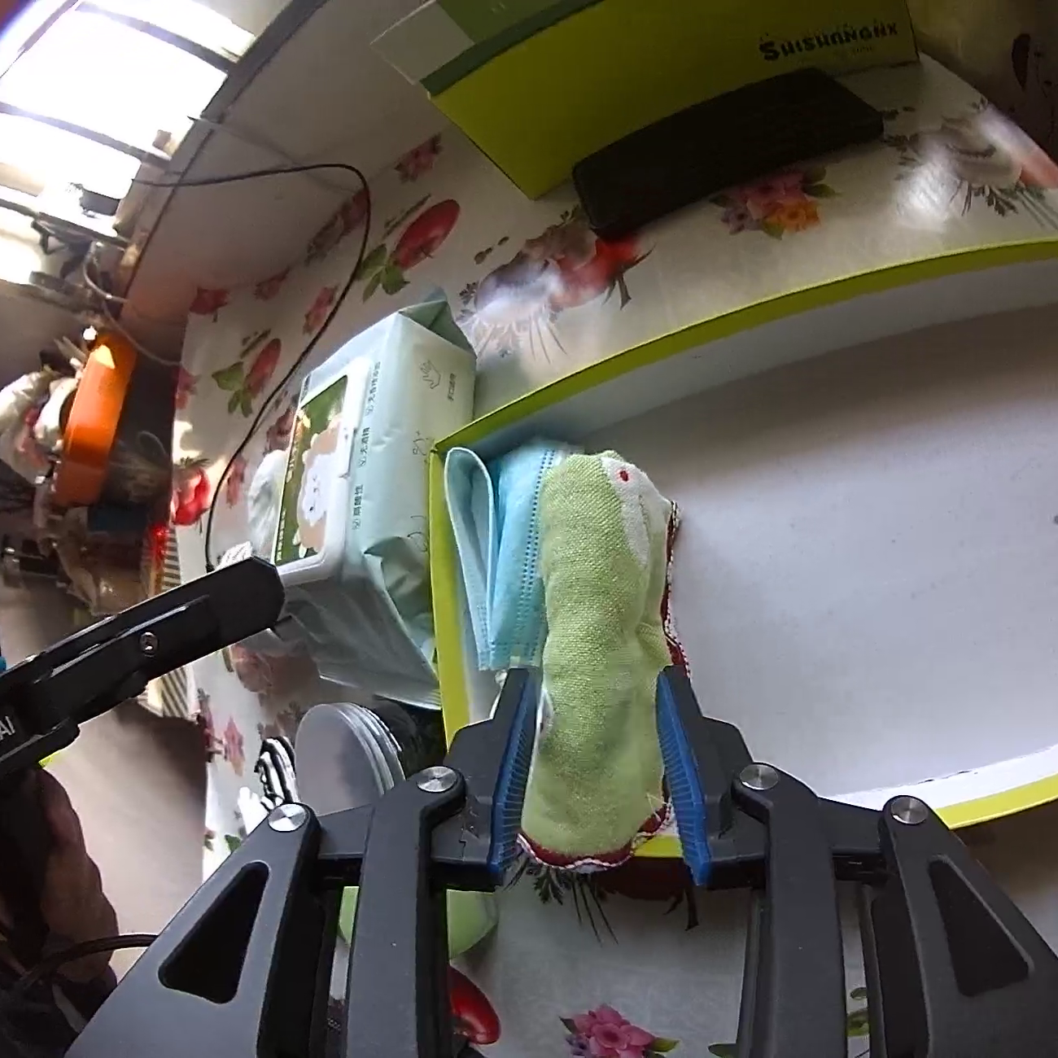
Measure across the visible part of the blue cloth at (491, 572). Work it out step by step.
Physical size ≈ 7.8 cm
Endpoints: (477, 657), (512, 450)
Size in pixels = √((512 − 477)² + (657 − 450)²) = 210 px
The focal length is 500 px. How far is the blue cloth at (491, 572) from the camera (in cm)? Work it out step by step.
Distance from the camera = focal length × physical size / size in pixels = 500 × 7.8 / 210 = 18.6 cm
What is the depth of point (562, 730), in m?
0.12
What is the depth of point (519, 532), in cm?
17.2
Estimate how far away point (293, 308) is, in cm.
40.4
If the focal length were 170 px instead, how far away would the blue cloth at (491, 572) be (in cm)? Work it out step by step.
Distance from the camera = focal length × physical size / size in pixels = 170 × 7.8 / 210 = 6.3 cm
